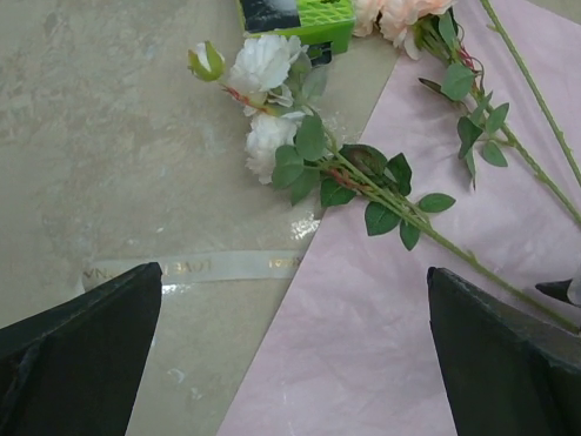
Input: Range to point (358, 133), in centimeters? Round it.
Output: The depth is 43 cm.
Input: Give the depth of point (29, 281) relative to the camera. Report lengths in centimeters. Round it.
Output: Looks like 40 cm.
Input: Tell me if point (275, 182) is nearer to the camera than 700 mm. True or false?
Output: true
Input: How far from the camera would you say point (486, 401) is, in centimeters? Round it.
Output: Depth: 10 cm.
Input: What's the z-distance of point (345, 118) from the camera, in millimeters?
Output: It's 429 mm away.
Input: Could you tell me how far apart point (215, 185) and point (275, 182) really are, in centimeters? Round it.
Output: Around 7 cm, point to point.
